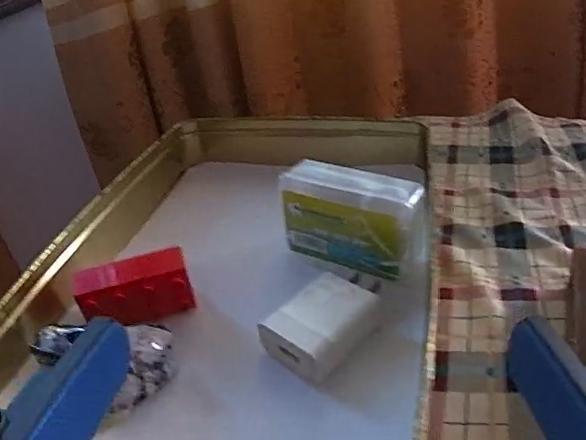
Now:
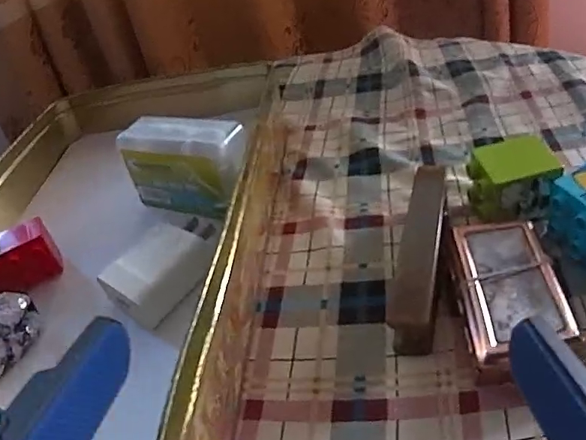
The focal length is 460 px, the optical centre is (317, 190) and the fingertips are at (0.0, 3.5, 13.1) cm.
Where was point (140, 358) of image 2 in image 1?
[316, 417]
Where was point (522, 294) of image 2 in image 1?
out of view
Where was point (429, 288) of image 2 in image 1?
out of view
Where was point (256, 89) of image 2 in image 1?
[405, 147]
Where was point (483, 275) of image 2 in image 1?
out of view
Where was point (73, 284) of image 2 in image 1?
[211, 323]
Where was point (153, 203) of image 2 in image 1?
[304, 249]
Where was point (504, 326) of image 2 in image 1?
out of view
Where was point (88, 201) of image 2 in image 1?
[218, 234]
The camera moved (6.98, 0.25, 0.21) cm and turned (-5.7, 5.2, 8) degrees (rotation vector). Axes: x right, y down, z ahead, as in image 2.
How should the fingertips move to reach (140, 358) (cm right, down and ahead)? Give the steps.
In image 1: (316, 417)
Lens distortion: too large to triangulate
Depth by eye: about 18.7 cm
Right of the camera: about -8.0 cm
Down from the camera: about 7.6 cm
From the fingertips = (right, down, depth) - fingertips = (-8.0, 7.6, 18.7) - (0.0, 3.5, 13.1) = (-8.0, 4.1, 5.6) cm
Between the fingers? no
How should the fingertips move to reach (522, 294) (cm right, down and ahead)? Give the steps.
In image 1: out of view, so can't triangulate
Depth by eye: about 16.4 cm
Right of the camera: about 8.0 cm
Down from the camera: about 4.1 cm
From the fingertips = (right, down, depth) - fingertips = (8.0, 4.1, 16.4) - (0.0, 3.5, 13.1) = (8.0, 0.6, 3.3) cm
Between the fingers? no
